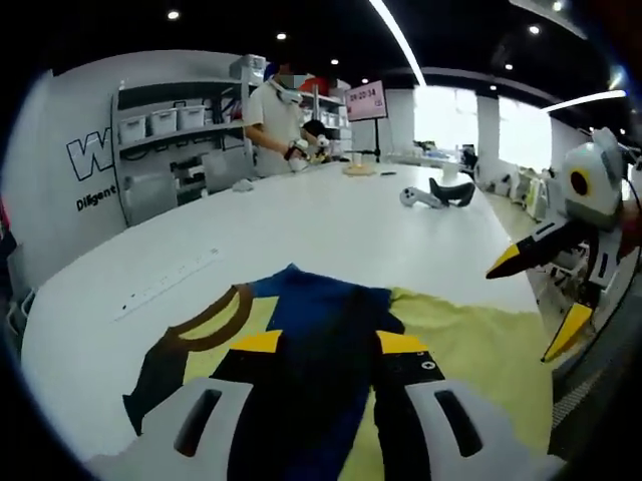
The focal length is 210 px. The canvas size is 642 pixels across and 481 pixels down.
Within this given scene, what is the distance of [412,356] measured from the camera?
74mm

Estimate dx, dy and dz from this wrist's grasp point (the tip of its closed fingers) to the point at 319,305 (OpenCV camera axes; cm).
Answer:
(-0.6, 3.0, 13.1)

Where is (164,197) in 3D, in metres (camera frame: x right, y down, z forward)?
(-1.344, -0.350, 1.367)

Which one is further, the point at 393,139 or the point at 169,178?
the point at 393,139

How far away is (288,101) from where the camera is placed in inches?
45.26

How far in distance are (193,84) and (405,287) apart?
2558 mm

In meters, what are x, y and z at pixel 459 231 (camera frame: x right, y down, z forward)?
(0.322, -0.020, 0.441)

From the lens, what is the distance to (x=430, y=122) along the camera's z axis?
4.433 m

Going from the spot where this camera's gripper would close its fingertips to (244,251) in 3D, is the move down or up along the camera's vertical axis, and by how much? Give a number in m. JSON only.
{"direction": "up", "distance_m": 0.029}

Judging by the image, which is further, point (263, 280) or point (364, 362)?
point (263, 280)

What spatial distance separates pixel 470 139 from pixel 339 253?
5.710 meters

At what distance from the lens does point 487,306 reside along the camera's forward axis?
8.78 inches

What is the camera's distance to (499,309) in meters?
0.212

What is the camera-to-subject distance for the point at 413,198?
61.1 cm

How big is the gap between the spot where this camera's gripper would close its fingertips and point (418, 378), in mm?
75

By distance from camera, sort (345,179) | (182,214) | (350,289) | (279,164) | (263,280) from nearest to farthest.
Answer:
(350,289)
(263,280)
(182,214)
(345,179)
(279,164)

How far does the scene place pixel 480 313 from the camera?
21.2 cm

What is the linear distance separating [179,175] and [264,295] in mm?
2620

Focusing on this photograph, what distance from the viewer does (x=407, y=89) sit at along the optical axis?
4.348m

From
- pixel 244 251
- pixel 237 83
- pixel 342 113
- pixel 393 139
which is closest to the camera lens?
pixel 244 251

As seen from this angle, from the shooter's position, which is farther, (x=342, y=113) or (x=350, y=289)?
(x=342, y=113)

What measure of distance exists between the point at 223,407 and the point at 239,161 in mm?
2456

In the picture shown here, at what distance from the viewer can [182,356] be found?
0.171m

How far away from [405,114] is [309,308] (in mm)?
5978

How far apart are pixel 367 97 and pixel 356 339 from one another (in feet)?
6.833

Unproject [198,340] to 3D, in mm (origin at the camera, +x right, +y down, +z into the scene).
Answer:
(-149, 117, 196)

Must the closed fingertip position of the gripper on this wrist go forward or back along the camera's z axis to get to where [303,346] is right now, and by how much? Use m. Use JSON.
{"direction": "forward", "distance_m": 0.071}
